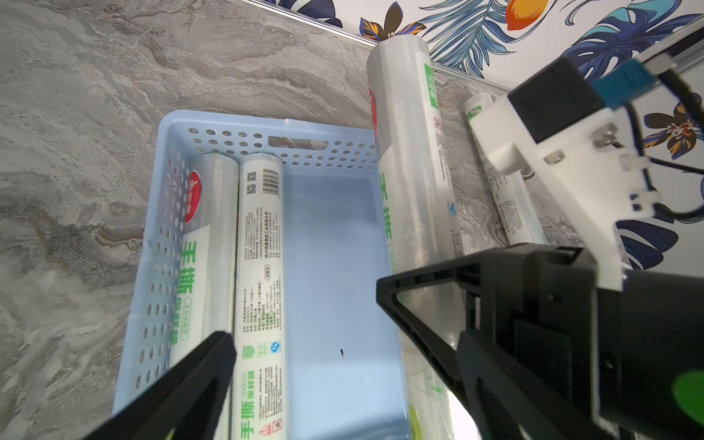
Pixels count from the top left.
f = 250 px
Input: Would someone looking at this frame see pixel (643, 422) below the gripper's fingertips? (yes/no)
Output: Yes.
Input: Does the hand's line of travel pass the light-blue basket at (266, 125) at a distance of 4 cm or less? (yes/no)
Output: no
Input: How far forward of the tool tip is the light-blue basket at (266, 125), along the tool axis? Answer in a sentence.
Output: In the gripper's forward direction, the gap from the tips to the light-blue basket at (266, 125) measures 19.3 cm.
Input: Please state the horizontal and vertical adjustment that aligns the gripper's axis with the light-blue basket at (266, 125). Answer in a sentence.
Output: The in-plane displacement from the gripper axis to the light-blue basket at (266, 125) amounts to 8.0 cm left and 4.5 cm up.
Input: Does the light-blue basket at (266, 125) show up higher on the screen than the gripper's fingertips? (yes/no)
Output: Yes.
